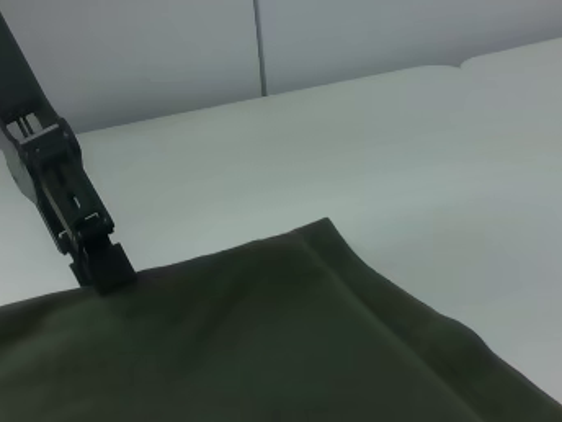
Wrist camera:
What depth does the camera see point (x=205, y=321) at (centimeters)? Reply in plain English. The camera is separated from point (x=205, y=321) by 46.6 cm.
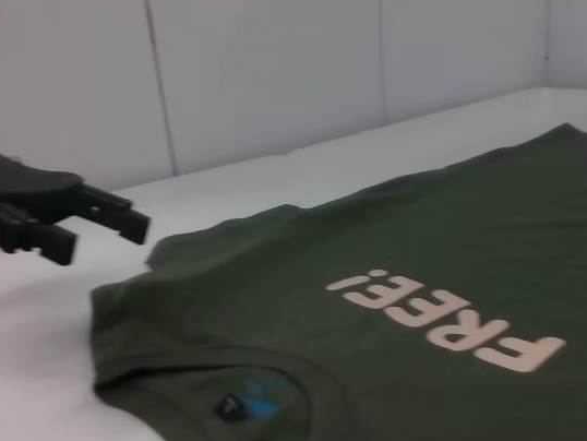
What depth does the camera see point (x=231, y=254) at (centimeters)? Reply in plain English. The camera is separated from point (x=231, y=254) by 57.3 cm.
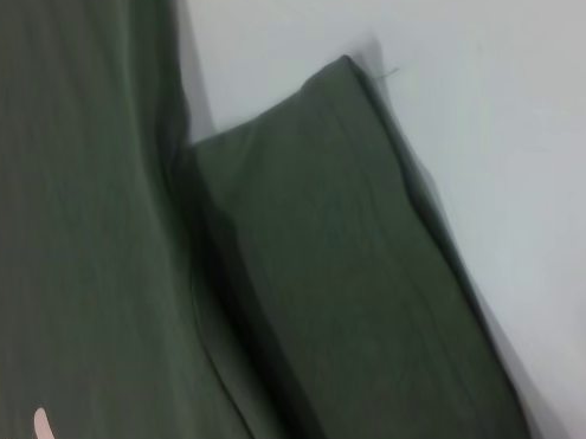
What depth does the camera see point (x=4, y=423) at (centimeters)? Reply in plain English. The camera is separated from point (x=4, y=423) by 37.7 cm.
